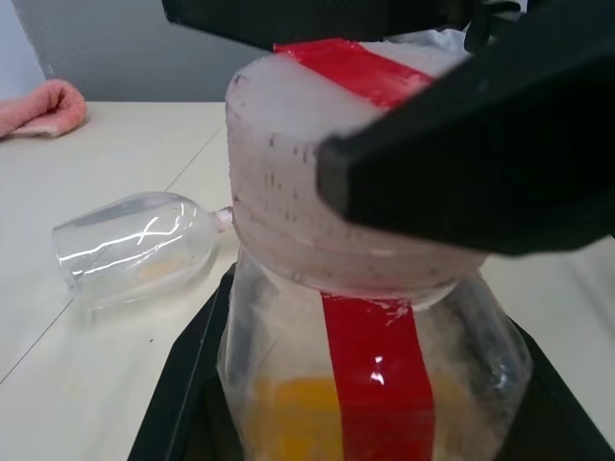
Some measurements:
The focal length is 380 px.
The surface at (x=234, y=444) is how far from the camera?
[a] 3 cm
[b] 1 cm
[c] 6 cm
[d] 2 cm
c
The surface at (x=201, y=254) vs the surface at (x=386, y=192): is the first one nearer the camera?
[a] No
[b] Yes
a
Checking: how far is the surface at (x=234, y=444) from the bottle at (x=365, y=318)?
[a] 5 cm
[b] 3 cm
b
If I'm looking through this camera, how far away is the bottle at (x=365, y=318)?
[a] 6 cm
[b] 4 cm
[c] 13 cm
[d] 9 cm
a
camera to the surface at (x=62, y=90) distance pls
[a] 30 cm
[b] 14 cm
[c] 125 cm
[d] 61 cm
d
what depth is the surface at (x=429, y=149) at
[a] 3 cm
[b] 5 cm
b
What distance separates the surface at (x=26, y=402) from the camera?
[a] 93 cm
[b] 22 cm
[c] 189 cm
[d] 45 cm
b
